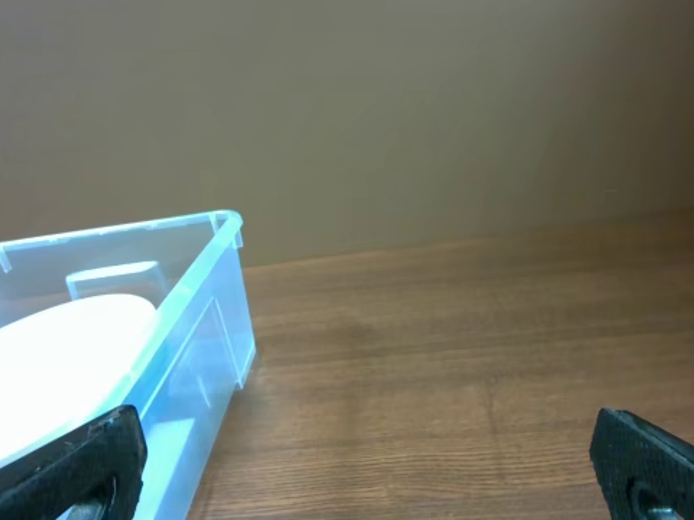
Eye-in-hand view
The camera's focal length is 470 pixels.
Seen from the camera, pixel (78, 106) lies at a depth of 56.5 cm.
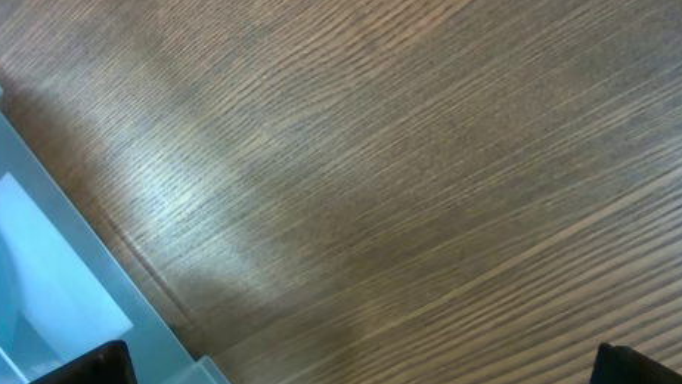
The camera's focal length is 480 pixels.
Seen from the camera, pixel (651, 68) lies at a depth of 20.9 cm.
